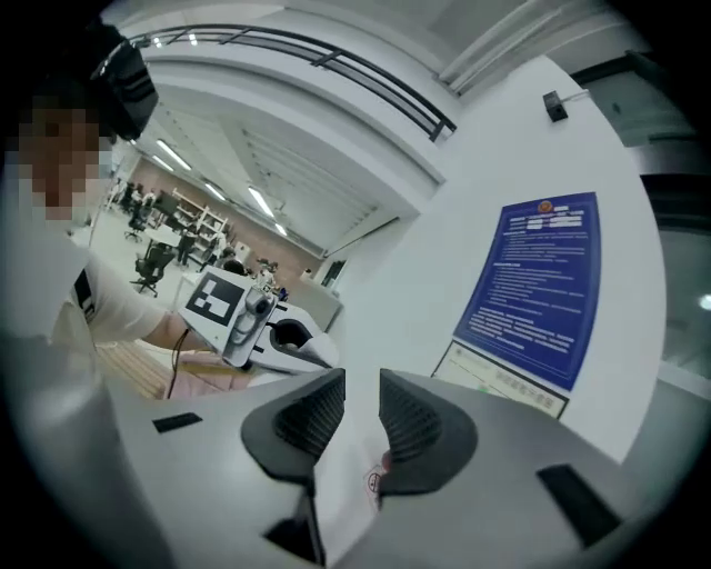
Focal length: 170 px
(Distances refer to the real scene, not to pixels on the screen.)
> How far would I have to move to get from point column 384, row 137 to point column 434, row 246 in a straight line?
Approximately 82.0 cm
> If you measured from the camera, would point column 263, row 170 or point column 384, row 137 be closer?
Point column 384, row 137
> How far away does point column 404, row 229 sit from the point where this was shot?
Approximately 113.3 cm
